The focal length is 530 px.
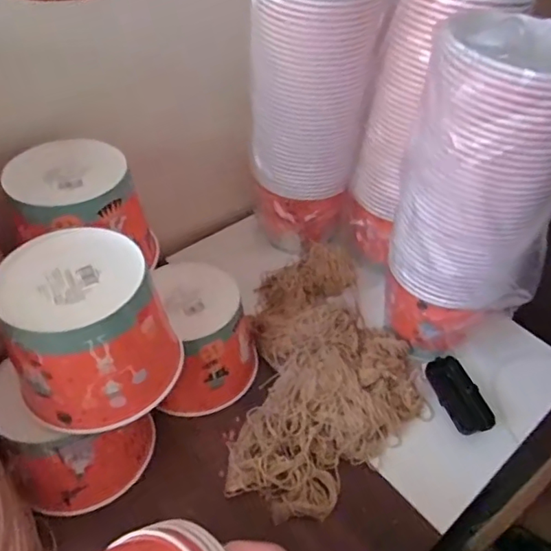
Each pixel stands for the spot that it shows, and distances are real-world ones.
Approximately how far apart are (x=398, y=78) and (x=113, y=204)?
0.376 m

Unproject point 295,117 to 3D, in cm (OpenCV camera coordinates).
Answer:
(2.8, -21.4, 71.0)

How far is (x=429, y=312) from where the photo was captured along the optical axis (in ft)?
2.235

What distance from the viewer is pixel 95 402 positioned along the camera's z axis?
1.631 ft

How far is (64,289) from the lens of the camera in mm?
480

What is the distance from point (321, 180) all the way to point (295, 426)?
1.140 ft

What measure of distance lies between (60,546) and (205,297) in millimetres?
306

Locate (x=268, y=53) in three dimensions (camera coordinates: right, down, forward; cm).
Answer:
(-0.8, -27.6, 65.3)

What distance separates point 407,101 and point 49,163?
1.426 feet

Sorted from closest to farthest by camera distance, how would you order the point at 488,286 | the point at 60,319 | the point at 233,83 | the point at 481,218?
1. the point at 60,319
2. the point at 481,218
3. the point at 488,286
4. the point at 233,83

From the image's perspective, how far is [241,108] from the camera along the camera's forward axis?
2.628ft

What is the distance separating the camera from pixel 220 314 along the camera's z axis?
2.099ft

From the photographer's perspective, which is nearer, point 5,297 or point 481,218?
point 5,297

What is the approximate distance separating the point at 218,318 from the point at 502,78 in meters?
0.396

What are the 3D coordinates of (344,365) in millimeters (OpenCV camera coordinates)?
(89, 116, 676)

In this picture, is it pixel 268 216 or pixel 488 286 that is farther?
pixel 268 216

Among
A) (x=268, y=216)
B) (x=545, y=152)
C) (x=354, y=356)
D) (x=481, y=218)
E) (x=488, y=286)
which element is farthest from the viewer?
(x=268, y=216)

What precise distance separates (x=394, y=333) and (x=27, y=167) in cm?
52.5

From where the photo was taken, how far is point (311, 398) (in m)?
0.652

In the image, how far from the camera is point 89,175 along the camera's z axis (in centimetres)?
59.7

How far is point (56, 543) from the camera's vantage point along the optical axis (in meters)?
0.575

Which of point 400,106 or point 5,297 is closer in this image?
point 5,297

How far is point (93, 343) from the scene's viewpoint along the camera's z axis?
45.5 centimetres
